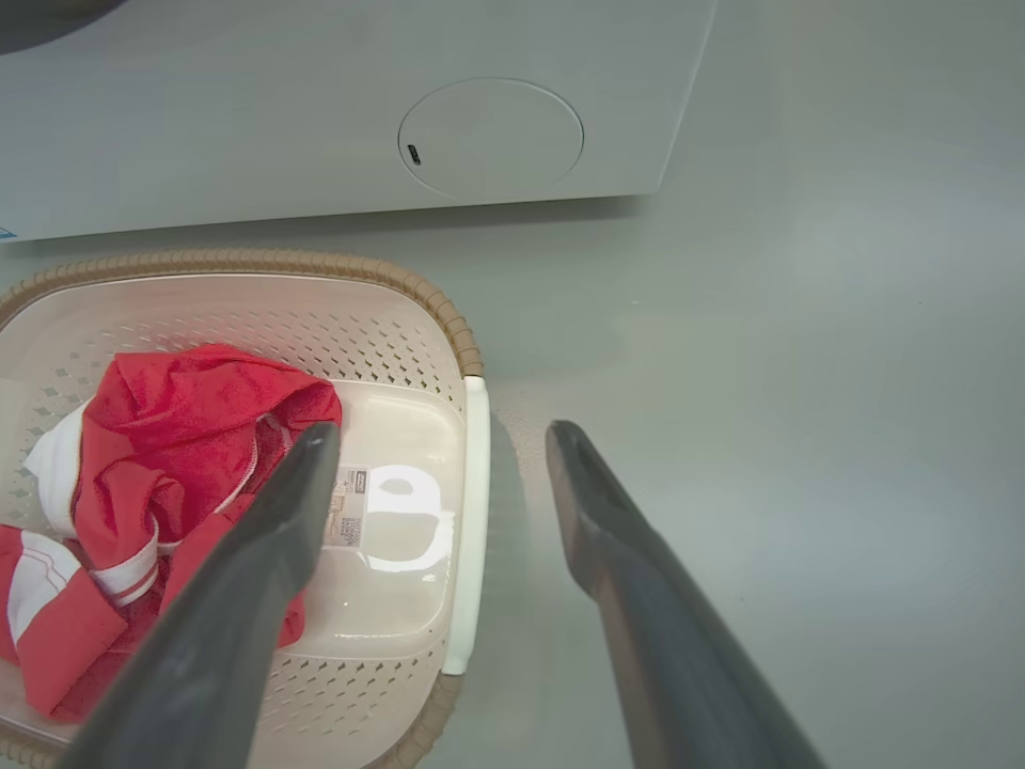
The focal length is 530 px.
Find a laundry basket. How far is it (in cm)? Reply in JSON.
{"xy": [344, 316], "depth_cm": 29.6}
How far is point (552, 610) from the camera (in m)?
0.323
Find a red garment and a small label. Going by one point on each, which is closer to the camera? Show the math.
Red garment: at (196, 414), depth ≈ 30.3 cm
Small label: at (344, 535), depth ≈ 34.2 cm
Comparison: 30.3 < 34.2
Closer: red garment
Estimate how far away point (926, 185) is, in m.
0.340
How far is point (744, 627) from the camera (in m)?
0.301
